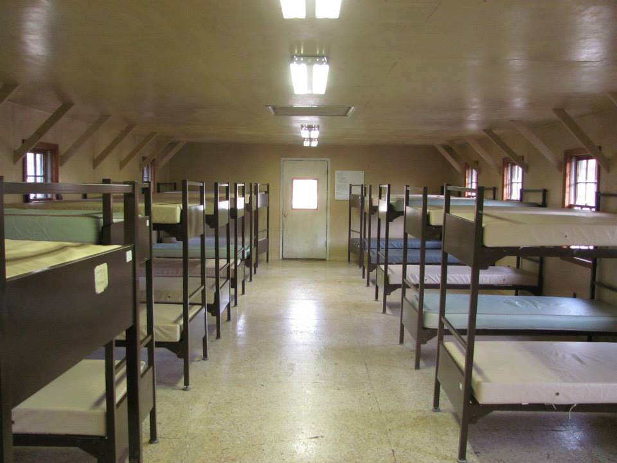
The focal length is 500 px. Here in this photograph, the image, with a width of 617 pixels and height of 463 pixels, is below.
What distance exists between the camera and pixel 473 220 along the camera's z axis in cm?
288

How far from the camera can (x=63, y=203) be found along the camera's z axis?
4246 millimetres

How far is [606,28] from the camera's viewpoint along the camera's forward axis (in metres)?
2.51

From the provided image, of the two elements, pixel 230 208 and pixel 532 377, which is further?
pixel 230 208

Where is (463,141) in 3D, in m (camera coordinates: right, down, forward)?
(2.78, -1.62, 8.88)

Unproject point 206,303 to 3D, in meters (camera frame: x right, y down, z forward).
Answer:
(-0.99, 0.70, 4.81)

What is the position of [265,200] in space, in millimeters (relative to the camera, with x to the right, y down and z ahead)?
(-860, -614, 9969)

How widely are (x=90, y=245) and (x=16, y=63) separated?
6.51 ft

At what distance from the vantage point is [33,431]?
7.70ft

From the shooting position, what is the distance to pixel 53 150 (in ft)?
18.8

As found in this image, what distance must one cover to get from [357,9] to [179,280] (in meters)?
3.88

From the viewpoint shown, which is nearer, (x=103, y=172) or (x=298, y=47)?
(x=298, y=47)

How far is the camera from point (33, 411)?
92.4 inches

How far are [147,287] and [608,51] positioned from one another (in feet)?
10.1

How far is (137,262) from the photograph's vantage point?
2.58m

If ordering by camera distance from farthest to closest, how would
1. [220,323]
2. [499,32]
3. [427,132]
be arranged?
1. [427,132]
2. [220,323]
3. [499,32]

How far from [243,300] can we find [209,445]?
396 cm

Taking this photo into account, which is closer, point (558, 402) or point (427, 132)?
point (558, 402)

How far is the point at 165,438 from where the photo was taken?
3154 millimetres

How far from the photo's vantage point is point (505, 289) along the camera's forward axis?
6.36 metres

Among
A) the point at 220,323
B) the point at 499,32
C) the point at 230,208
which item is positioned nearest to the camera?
the point at 499,32

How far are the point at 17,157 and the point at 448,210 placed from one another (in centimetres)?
413

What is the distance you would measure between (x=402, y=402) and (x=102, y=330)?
96.3 inches
